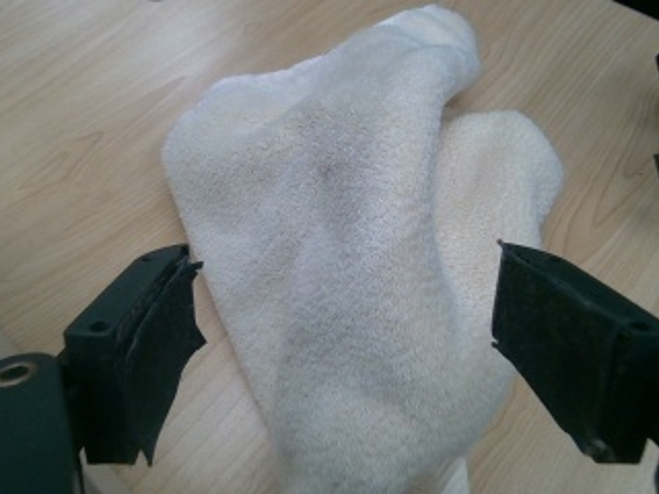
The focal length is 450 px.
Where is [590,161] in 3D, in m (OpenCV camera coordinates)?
(0.172, -0.057, 0.307)

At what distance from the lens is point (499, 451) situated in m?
0.214

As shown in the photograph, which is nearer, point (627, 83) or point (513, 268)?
point (513, 268)

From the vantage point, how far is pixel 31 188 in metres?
0.259

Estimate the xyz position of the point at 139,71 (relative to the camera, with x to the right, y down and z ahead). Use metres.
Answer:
(-0.138, -0.128, 0.314)

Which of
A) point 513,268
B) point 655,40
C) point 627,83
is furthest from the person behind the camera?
point 655,40

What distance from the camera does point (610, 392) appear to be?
7.1cm

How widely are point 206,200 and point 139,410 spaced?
0.179 metres

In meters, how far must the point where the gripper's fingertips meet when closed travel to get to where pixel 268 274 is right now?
0.105

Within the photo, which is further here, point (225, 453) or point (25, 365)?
point (225, 453)

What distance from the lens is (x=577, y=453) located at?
21.6 centimetres

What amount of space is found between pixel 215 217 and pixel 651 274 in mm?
250

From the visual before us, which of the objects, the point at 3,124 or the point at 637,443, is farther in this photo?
the point at 3,124

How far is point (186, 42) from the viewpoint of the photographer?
0.333m

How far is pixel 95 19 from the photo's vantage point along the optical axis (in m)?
0.338

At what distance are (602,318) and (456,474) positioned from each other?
0.159m

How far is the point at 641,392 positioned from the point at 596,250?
0.233 metres

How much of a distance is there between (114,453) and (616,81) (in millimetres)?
406

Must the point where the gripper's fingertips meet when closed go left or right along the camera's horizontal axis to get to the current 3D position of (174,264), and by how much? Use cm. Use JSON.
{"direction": "left", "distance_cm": 3.4}

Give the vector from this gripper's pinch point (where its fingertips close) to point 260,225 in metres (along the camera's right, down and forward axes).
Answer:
(-0.036, -0.018, 0.108)

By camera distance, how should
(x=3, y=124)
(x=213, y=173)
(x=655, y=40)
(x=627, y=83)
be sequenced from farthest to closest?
1. (x=655, y=40)
2. (x=627, y=83)
3. (x=3, y=124)
4. (x=213, y=173)

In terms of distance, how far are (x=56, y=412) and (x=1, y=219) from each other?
0.254m

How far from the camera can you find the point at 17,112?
0.287 m

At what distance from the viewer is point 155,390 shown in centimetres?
7.8

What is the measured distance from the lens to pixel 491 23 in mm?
371

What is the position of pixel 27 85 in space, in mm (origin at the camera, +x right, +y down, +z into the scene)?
(-213, -114, 299)

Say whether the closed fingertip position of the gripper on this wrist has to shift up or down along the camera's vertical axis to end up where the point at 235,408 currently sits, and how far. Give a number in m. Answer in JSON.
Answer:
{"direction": "down", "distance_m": 0.069}
